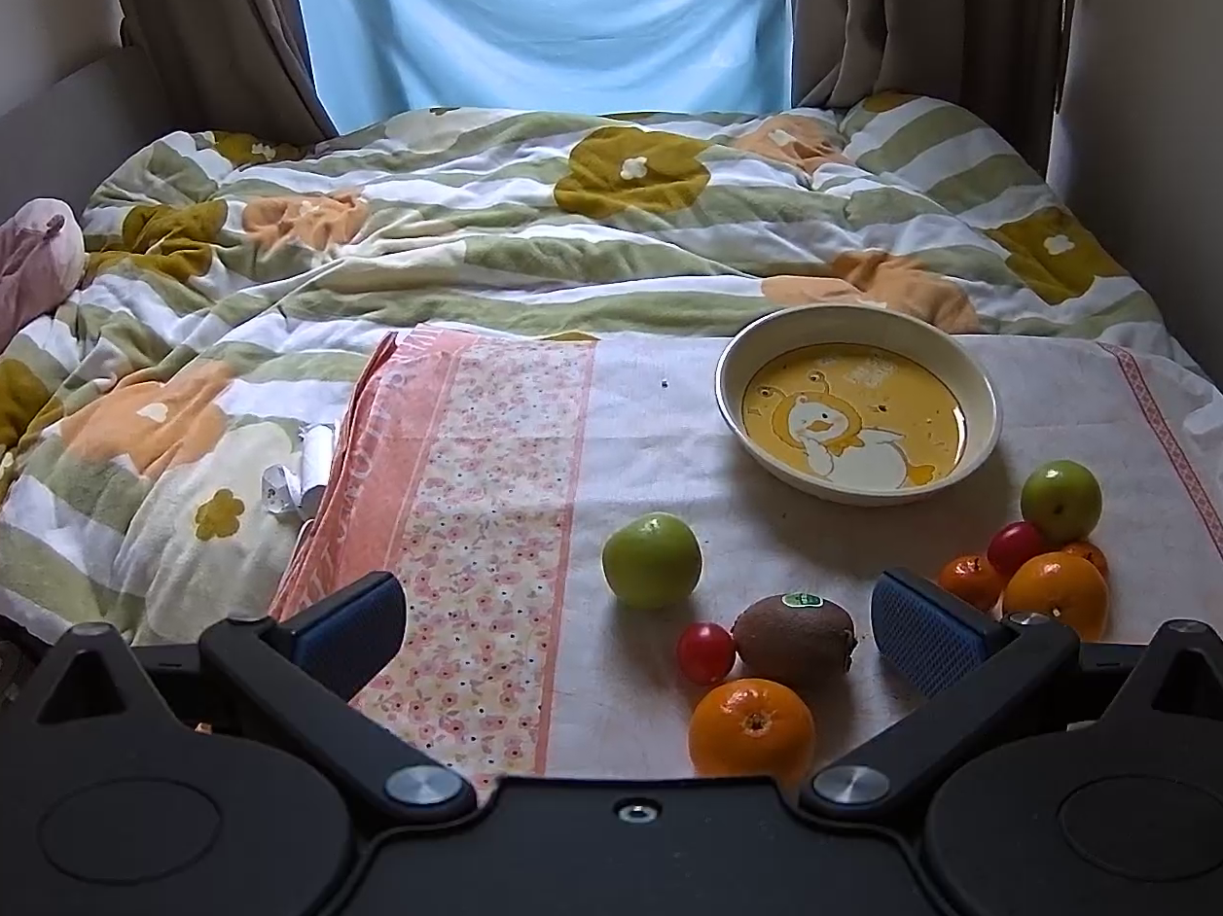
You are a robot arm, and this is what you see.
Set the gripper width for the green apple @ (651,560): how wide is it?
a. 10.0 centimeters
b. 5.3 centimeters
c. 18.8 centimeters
b.
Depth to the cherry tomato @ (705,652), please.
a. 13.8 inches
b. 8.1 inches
a.
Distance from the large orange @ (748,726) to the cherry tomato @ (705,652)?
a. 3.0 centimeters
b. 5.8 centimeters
b.
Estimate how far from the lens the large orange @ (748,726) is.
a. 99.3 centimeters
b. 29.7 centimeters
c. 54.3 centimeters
b.
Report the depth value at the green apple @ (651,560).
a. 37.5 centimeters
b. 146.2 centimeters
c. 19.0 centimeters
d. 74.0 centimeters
a.
